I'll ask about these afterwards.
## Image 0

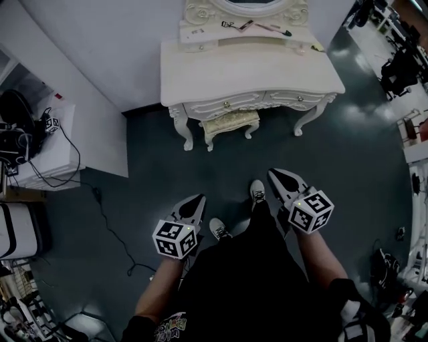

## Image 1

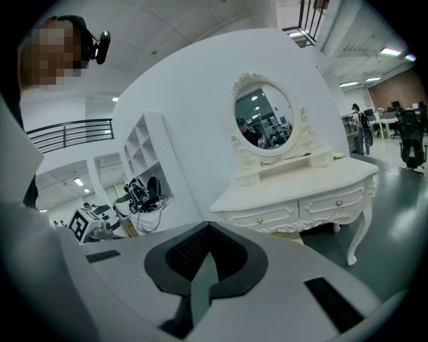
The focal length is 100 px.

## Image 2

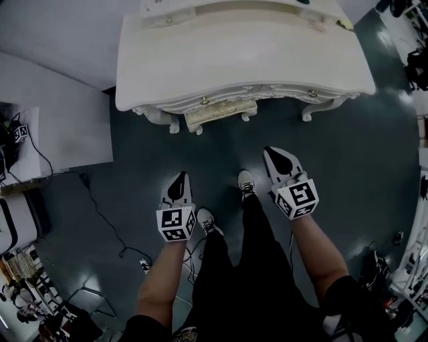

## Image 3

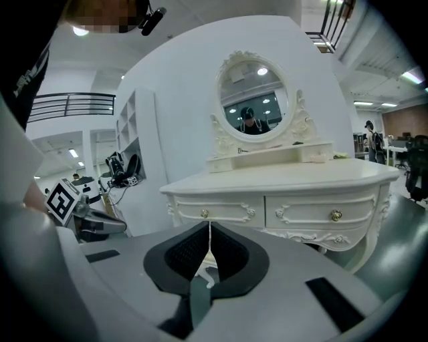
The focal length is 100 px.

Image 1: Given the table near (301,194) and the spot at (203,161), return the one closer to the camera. the table near (301,194)
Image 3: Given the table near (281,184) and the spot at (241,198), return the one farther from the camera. the spot at (241,198)
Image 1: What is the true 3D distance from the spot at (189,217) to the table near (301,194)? 108.7 centimetres
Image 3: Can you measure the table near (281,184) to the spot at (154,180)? 108.2 centimetres
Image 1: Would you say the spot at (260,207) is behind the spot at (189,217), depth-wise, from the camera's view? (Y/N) N
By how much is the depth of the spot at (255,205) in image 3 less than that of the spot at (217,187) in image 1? 72.4 centimetres
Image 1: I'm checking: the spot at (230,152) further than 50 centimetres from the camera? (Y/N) Y
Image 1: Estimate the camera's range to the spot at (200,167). 104.0 centimetres
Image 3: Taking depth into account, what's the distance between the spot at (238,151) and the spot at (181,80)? 89.0 centimetres
